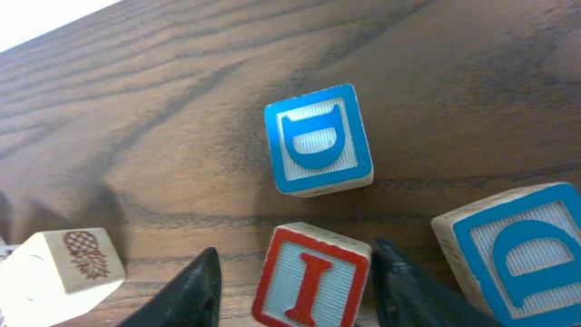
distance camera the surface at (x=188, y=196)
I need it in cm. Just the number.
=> 13.6
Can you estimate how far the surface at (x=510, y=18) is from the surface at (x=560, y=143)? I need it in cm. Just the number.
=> 5.0
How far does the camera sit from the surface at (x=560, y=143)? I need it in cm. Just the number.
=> 10.0
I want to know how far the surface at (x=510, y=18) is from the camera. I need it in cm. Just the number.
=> 11.1
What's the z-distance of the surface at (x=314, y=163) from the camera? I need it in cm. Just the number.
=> 9.0
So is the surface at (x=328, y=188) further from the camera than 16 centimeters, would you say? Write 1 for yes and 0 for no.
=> 0
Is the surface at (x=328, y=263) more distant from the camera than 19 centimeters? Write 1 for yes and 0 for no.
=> 0
